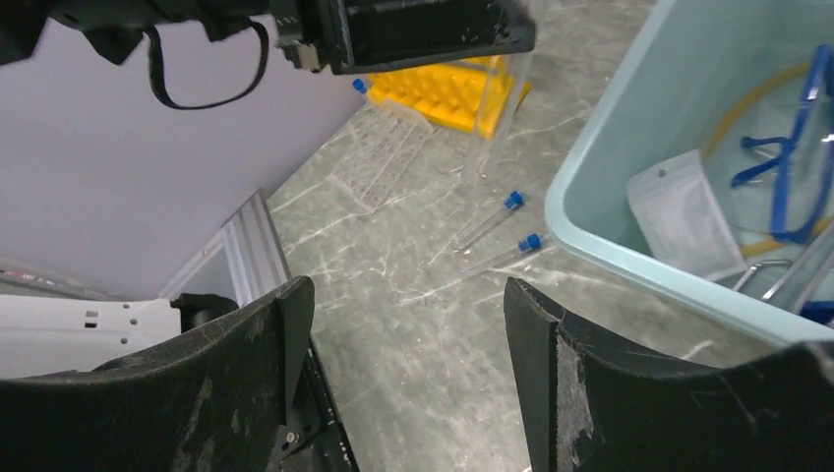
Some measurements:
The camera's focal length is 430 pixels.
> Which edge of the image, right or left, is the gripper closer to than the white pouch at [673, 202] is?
Left.
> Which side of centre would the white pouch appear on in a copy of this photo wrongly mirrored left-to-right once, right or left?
Left.
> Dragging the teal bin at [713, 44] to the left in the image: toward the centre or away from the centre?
Toward the centre.
